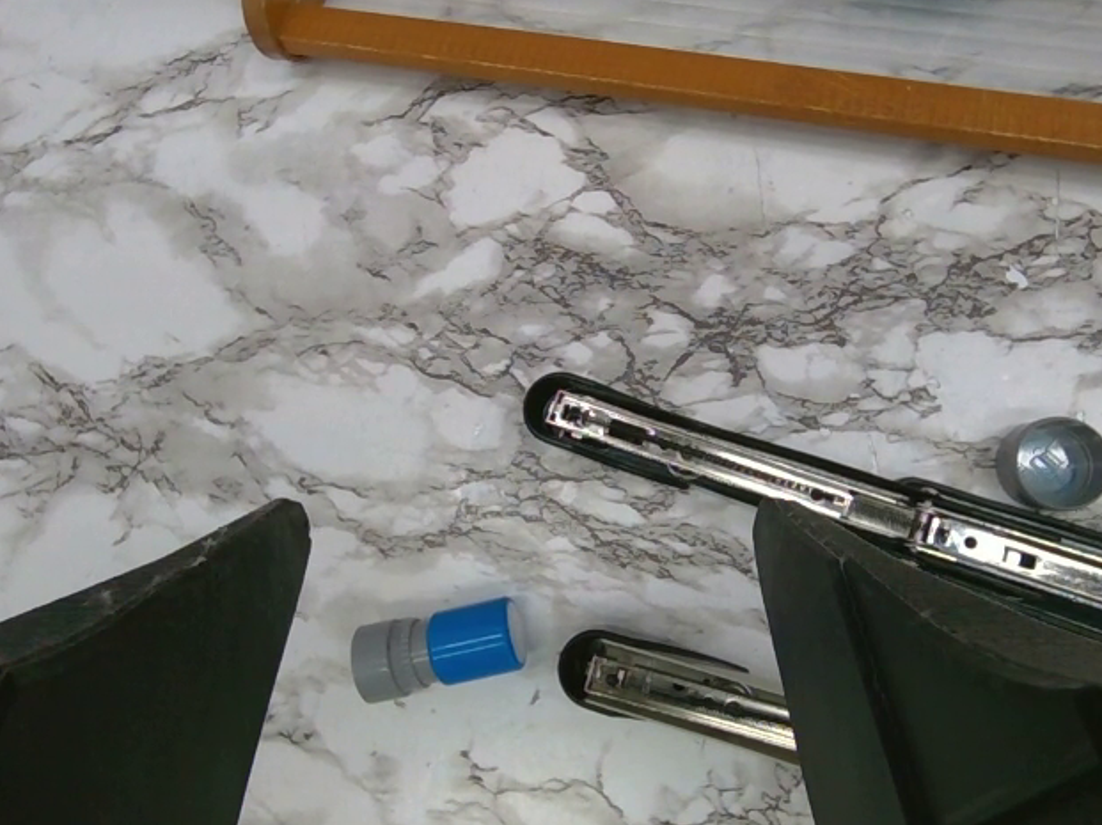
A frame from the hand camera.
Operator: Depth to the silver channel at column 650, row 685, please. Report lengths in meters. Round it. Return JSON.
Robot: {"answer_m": 0.26}
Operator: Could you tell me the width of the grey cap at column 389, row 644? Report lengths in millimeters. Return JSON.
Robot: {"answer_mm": 27}
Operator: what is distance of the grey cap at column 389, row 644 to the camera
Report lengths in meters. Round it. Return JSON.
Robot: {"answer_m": 0.28}
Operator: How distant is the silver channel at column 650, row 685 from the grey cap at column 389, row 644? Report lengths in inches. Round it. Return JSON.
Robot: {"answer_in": 4}
